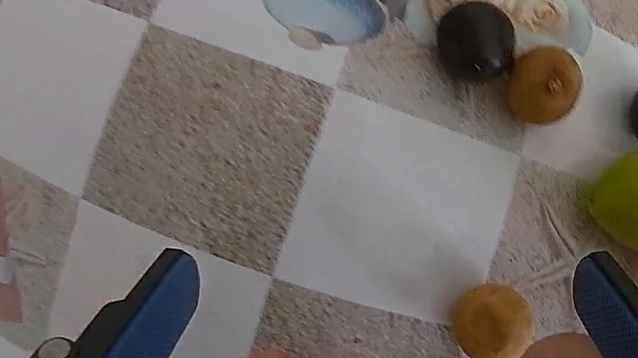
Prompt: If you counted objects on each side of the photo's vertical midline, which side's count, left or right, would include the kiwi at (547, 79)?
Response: Right

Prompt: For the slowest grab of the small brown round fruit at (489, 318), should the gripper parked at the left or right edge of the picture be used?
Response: Left

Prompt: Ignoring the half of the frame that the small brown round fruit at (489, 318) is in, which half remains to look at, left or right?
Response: Left

